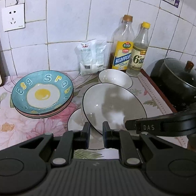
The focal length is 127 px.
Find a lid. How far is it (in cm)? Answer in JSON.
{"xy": [181, 79], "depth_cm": 41.9}
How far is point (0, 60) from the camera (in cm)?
39.5
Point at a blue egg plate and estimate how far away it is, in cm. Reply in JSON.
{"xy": [42, 92], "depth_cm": 38.6}
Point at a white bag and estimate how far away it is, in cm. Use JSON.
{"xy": [91, 57], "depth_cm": 46.8}
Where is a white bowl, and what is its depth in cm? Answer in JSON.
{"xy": [114, 79], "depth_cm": 47.2}
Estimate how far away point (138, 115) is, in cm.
20.9
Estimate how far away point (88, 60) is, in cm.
46.9
